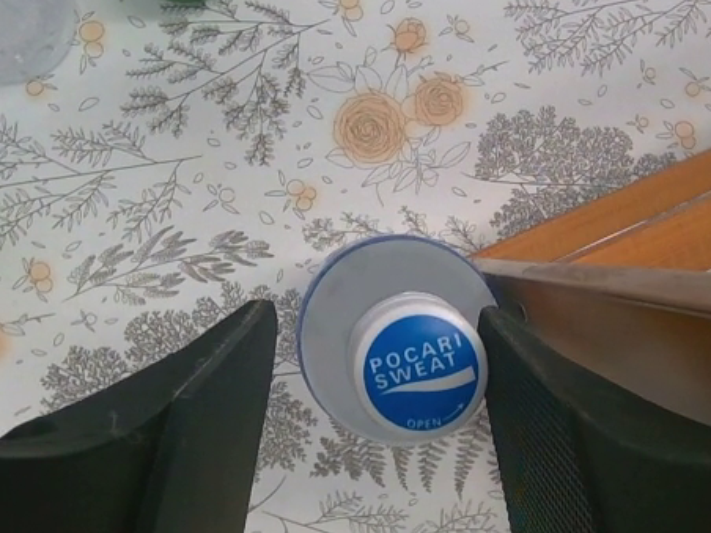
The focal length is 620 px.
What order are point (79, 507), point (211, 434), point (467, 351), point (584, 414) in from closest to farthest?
point (79, 507) < point (584, 414) < point (211, 434) < point (467, 351)

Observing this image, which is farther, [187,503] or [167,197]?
[167,197]

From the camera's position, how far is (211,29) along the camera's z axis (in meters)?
0.330

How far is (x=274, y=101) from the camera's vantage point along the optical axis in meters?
0.332

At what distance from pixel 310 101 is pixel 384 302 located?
21.1 centimetres

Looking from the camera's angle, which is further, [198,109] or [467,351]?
[198,109]

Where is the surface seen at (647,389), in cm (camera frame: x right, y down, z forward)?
(5.6, 2.3, 11.6)

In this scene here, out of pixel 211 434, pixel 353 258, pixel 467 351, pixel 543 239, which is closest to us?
pixel 211 434

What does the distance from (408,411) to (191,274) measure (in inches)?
8.88

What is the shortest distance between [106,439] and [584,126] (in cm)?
32.5

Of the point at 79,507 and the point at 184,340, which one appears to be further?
the point at 184,340

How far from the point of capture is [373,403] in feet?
0.435

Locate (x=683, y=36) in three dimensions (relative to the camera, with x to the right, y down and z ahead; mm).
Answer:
(187, -131, 338)

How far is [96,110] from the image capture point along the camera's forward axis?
0.330m

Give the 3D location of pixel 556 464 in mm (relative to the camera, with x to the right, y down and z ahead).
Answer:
(27, 27, 83)

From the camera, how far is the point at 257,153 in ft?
1.092

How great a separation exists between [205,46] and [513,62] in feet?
0.555

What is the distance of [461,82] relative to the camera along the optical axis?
1.099ft

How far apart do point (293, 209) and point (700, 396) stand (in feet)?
0.847

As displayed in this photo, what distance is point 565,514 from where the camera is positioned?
7.9cm

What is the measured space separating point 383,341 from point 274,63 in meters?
0.241

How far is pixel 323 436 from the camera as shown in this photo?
0.338 m

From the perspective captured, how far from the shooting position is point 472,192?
33.7 centimetres
